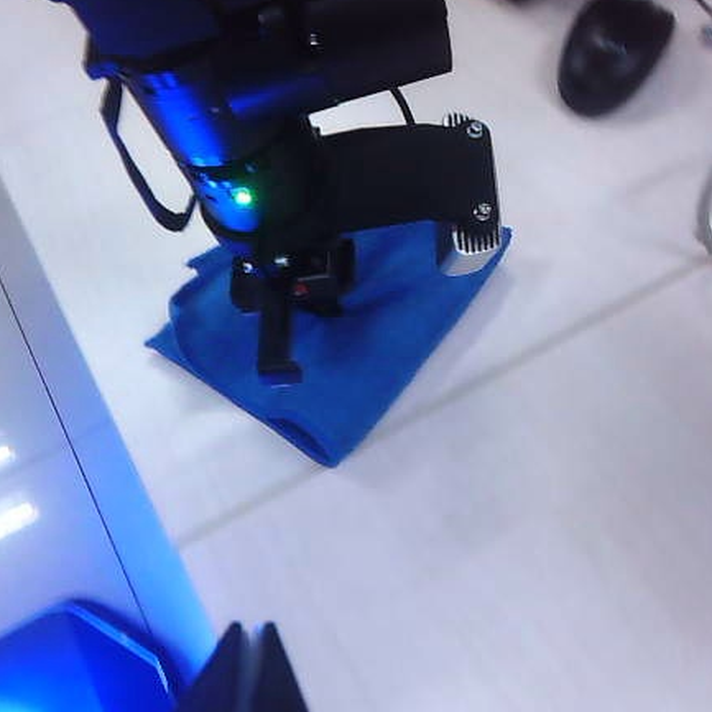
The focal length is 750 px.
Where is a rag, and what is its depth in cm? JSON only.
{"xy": [360, 360], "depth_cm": 40.3}
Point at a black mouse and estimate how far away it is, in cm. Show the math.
Location: (617, 48)
Opposite edges: (567, 31), (649, 76)
Apparent span = √((649 − 567)² + (76 − 31)²) = 94 px
Actual span ≈ 6.0 cm
Depth = focal length × actual span ÷ apparent span = 750 × 6.0 ÷ 94 = 47.9 cm
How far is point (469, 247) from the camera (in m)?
0.312
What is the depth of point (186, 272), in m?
0.450
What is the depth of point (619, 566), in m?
0.365
